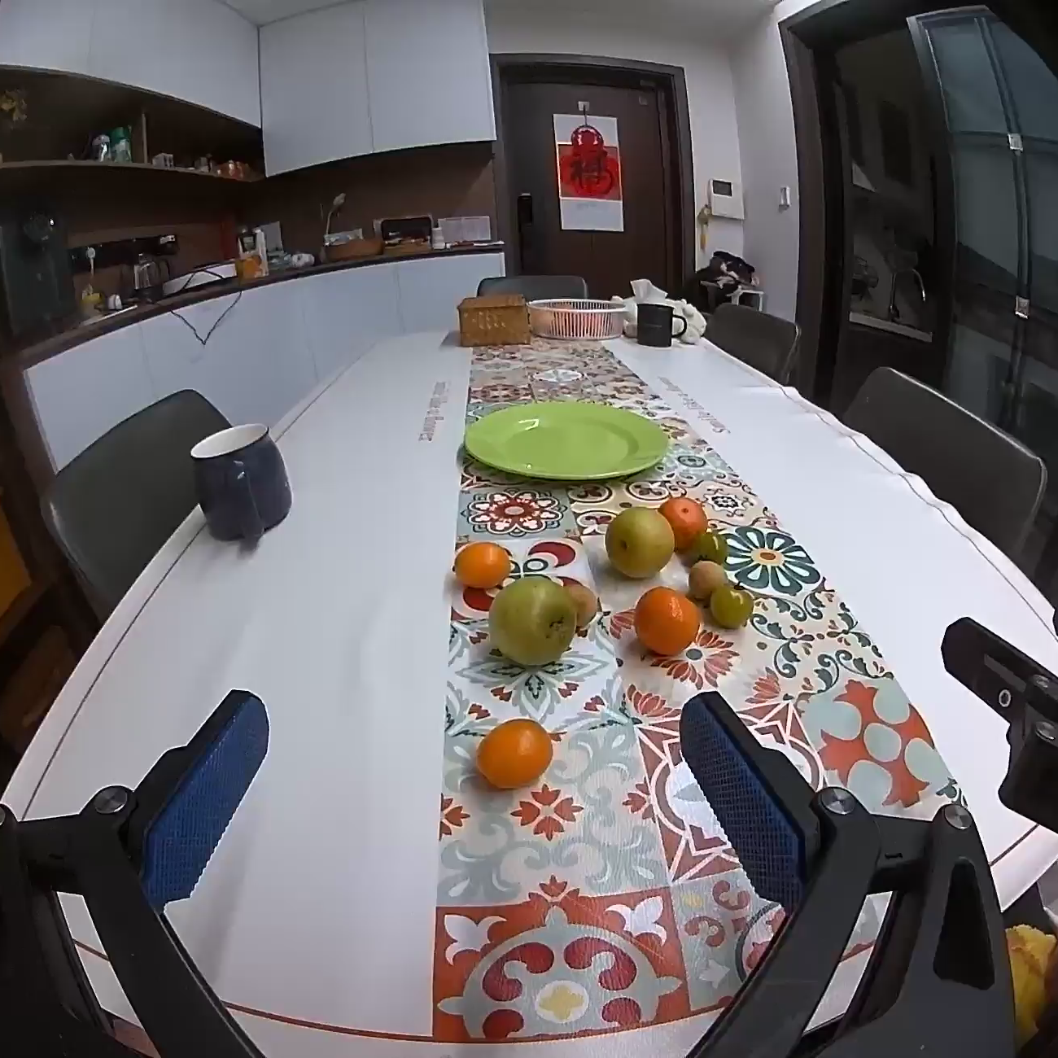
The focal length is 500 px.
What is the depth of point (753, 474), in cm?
46.9
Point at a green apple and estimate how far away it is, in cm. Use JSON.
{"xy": [531, 615], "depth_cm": 26.2}
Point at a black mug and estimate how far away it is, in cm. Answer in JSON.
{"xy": [242, 483], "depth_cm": 38.1}
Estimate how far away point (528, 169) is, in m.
1.961
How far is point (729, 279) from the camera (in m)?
1.848
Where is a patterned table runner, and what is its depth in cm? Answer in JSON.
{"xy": [599, 902], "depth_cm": 16.6}
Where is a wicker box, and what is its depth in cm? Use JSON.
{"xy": [500, 317], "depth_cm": 103.0}
